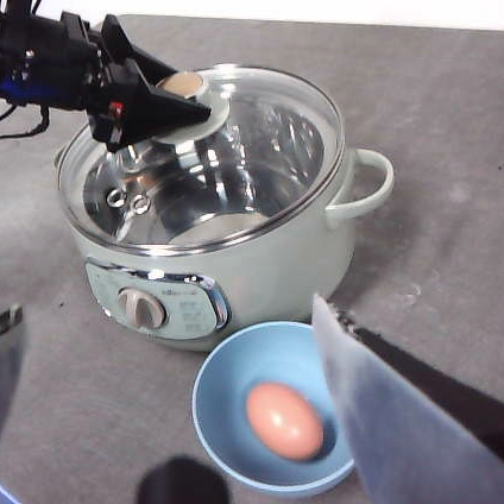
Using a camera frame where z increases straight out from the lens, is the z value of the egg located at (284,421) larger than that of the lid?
no
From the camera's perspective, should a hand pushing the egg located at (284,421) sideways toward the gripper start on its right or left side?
right
